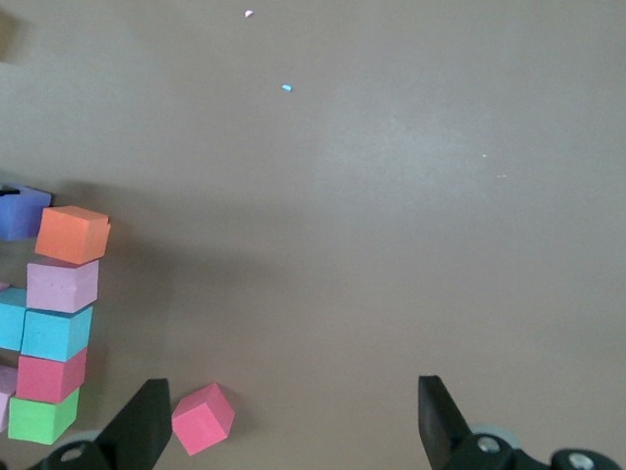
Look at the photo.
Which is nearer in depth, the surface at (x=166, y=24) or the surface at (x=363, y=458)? surface at (x=166, y=24)
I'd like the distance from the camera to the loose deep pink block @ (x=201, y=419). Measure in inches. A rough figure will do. 23
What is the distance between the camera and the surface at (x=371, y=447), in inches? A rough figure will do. 25
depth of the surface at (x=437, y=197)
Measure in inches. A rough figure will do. 23
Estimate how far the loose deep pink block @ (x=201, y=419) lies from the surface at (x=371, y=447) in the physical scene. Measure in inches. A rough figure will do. 10
